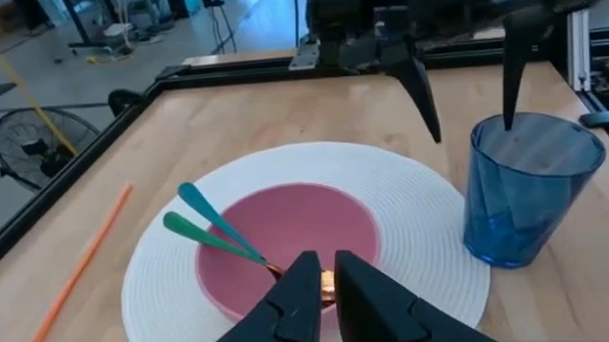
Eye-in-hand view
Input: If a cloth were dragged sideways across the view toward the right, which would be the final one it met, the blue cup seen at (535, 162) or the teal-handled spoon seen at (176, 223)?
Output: the blue cup
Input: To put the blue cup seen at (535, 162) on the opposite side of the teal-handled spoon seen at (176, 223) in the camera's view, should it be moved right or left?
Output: left
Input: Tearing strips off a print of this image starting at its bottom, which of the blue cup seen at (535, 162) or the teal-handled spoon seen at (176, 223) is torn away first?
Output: the teal-handled spoon
